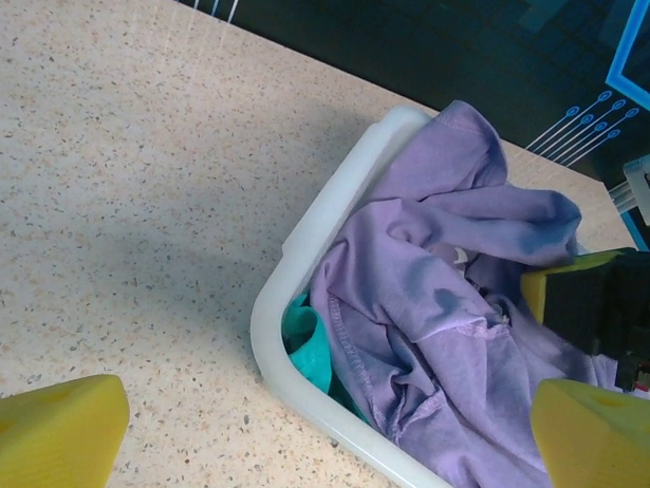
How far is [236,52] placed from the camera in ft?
1.405

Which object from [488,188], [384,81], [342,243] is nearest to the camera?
[342,243]

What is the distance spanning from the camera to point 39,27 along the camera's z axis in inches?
12.67

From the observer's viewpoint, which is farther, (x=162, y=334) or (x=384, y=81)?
(x=384, y=81)

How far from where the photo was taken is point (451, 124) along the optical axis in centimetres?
31.6

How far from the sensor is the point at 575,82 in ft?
1.867

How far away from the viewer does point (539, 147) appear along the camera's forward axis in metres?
0.676

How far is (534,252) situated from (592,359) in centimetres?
8.3

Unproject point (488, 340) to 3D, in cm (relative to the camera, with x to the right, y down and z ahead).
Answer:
(10.0, 5.9, 25.0)

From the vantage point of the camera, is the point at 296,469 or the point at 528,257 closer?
the point at 296,469

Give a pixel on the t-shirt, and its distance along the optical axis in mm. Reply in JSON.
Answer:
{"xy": [439, 301], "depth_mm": 249}

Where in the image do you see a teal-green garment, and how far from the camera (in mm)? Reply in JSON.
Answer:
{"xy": [305, 349], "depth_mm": 209}

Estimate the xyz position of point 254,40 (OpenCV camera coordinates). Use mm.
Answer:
(-78, -224, 452)

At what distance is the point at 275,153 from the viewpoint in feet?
1.256

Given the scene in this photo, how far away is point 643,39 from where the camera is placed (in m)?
0.520

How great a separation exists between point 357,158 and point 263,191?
11.0 cm

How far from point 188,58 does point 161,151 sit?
0.402 ft

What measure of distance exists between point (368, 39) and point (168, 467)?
1.540ft

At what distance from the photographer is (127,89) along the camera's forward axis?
335mm
